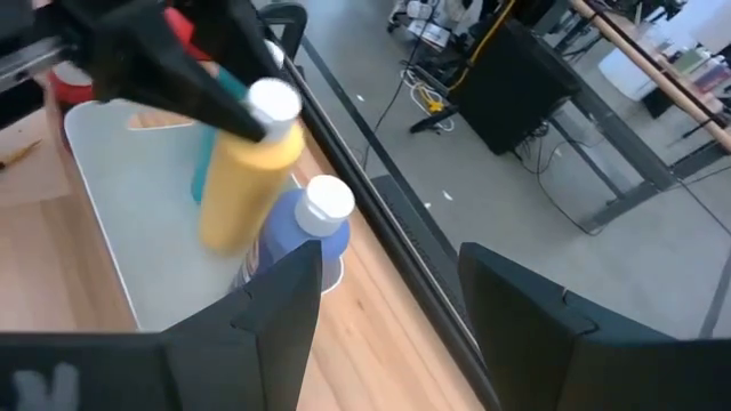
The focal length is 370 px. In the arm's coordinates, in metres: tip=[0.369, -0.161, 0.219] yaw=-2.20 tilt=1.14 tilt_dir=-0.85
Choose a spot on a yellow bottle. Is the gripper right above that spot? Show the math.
Yellow bottle: pixel (249, 167)
Spot straight below the gripper: below the image
Offset right in the image ~ -0.047 m
Offset up in the image ~ 0.090 m
Image right, in the arm's axes = (cos(yaw), sin(yaw)) = (cos(-2.20), sin(-2.20)) = (-0.589, -0.808)
Image up, in the arm's axes = (-sin(yaw), cos(yaw)) = (0.808, -0.589)
Move = offset right * image right + offset up * image up = -0.047 * (-0.589, -0.808) + 0.090 * (0.808, -0.589) = (0.100, -0.015) m
Goal = tip + move = (0.369, -0.161) + (0.100, -0.015) = (0.469, -0.176) m
Distance to move = sqrt(0.100**2 + (-0.015)**2) = 0.101 m
Lined up (within 0.02 m)? 0.101 >= 0.02, so no
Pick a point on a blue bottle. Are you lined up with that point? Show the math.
Blue bottle: pixel (311, 211)
Spot straight below the gripper: below the image
Offset right in the image ~ -0.011 m
Offset up in the image ~ 0.068 m
Image right, in the arm's axes = (cos(yaw), sin(yaw)) = (cos(-2.20), sin(-2.20)) = (-0.589, -0.808)
Image up, in the arm's axes = (-sin(yaw), cos(yaw)) = (0.808, -0.589)
Move = offset right * image right + offset up * image up = -0.011 * (-0.589, -0.808) + 0.068 * (0.808, -0.589) = (0.061, -0.031) m
Goal = tip + move = (0.369, -0.161) + (0.061, -0.031) = (0.430, -0.192) m
Distance to move = sqrt(0.061**2 + (-0.031)**2) = 0.068 m
Lined up (within 0.02 m)? 0.068 >= 0.02, so no
